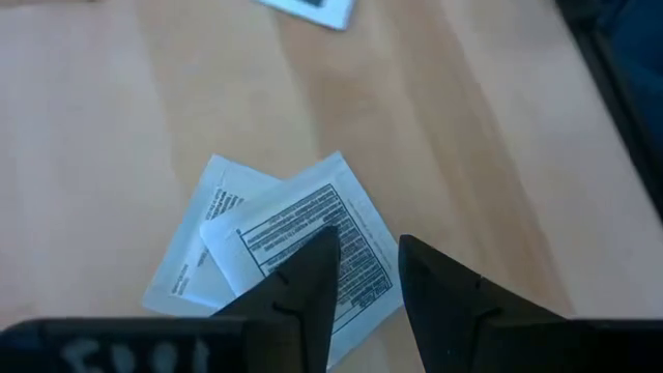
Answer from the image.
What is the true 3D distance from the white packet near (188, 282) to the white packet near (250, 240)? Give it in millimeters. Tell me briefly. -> Roughly 22 millimeters in a straight line.
